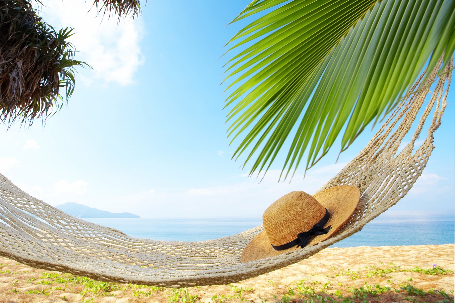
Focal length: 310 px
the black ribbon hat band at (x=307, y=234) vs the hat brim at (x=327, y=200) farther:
hat brim
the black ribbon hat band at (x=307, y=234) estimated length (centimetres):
16.9
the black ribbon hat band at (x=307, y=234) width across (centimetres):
2.4
